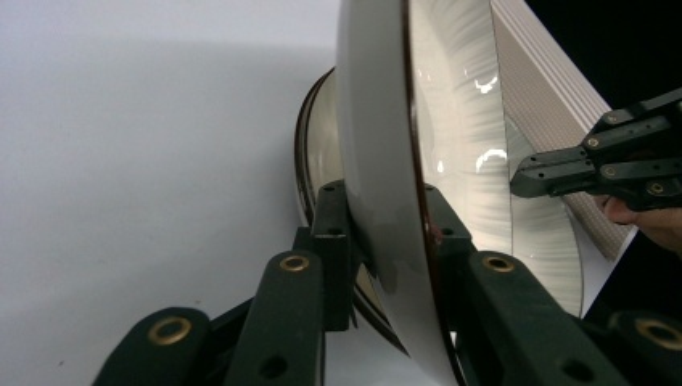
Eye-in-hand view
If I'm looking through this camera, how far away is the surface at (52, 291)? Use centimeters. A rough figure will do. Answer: Approximately 11 centimeters.
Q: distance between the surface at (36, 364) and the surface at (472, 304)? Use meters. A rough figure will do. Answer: I get 0.13 meters.
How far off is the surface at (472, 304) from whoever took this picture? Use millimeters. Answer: Roughly 69 millimeters.
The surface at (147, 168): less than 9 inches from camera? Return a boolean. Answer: True
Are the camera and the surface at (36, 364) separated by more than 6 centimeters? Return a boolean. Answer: True
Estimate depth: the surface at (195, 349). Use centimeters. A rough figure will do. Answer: About 5 centimeters.
